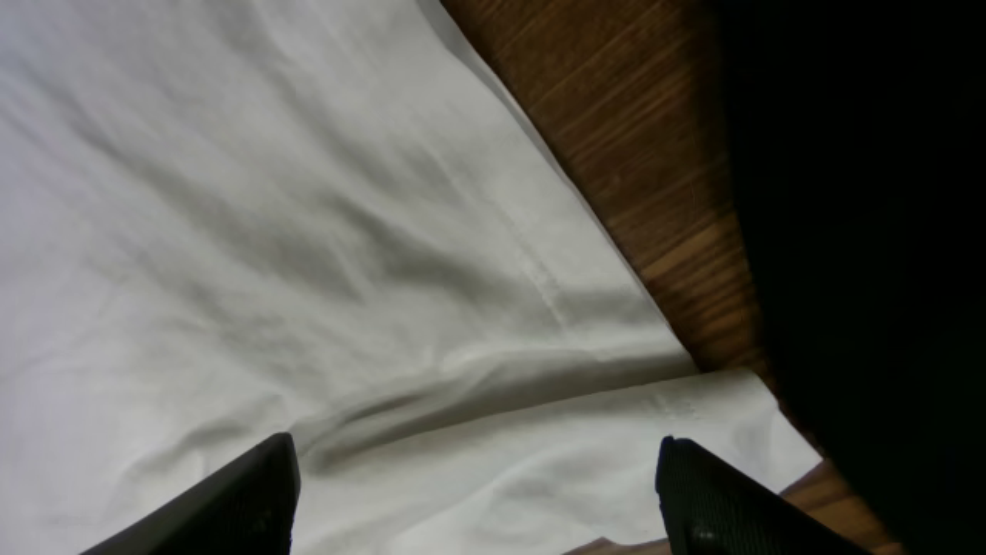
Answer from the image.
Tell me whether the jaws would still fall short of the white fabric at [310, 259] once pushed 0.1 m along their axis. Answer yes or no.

no

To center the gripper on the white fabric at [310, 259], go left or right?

left

